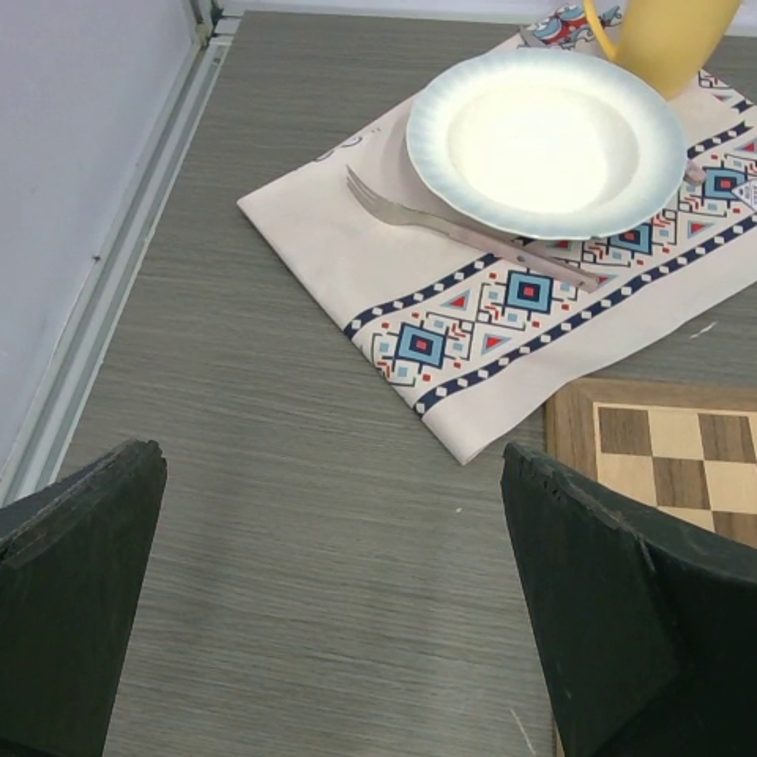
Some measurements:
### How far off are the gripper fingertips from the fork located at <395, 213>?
36.3 cm

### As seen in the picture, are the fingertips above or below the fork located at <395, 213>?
below

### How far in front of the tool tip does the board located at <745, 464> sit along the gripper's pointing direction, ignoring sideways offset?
11.0 cm

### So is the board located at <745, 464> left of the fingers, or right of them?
right

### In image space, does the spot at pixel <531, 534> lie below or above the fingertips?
below

